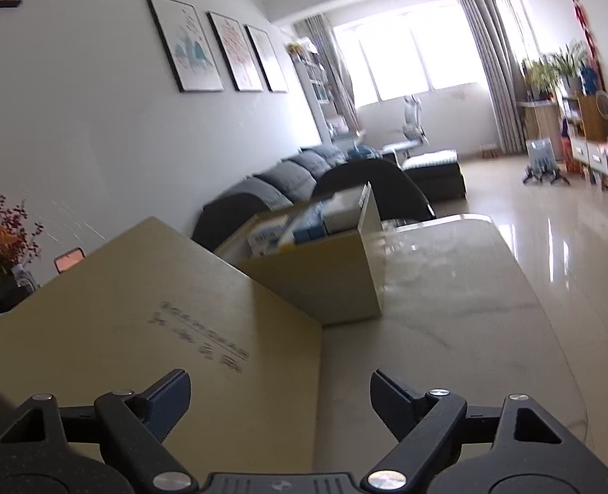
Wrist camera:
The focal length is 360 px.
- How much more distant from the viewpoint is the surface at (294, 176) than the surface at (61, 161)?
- 1.48 m
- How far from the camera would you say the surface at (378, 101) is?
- 4.69 m
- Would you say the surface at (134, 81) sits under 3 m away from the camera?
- Yes
